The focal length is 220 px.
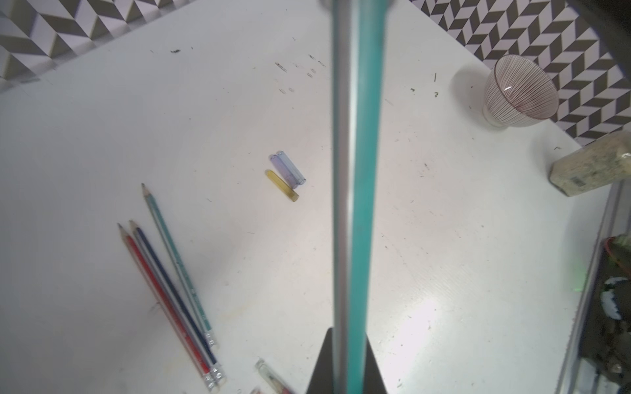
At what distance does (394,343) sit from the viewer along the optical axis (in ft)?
0.82

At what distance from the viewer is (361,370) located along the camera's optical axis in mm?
63

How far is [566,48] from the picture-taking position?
0.39 meters

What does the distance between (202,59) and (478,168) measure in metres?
0.43

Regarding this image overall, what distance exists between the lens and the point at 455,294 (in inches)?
11.00

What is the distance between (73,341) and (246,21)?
426 millimetres

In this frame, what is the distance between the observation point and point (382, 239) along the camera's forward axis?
0.28 m

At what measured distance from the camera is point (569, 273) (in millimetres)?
324

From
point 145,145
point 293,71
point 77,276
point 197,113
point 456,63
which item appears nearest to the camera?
point 77,276

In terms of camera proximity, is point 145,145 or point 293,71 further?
point 293,71

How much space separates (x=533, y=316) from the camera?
0.29 meters

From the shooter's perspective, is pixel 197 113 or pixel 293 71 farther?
pixel 293 71

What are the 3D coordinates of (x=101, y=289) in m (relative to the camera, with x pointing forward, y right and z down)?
(0.212, -0.226, 0.070)

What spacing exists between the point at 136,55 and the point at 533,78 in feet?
1.93

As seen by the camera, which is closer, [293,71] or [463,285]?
[463,285]

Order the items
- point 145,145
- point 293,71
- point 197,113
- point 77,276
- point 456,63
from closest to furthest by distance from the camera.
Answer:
point 77,276 → point 145,145 → point 197,113 → point 293,71 → point 456,63

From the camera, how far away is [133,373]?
7.83 inches

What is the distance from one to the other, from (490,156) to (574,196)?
0.15m

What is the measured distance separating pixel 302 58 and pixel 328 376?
0.39 m

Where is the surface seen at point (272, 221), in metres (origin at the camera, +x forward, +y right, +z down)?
(0.262, -0.074, 0.011)

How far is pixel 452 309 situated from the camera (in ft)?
0.90

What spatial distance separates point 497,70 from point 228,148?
411 mm

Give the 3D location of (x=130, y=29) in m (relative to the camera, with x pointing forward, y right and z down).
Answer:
(0.304, -0.281, -0.235)
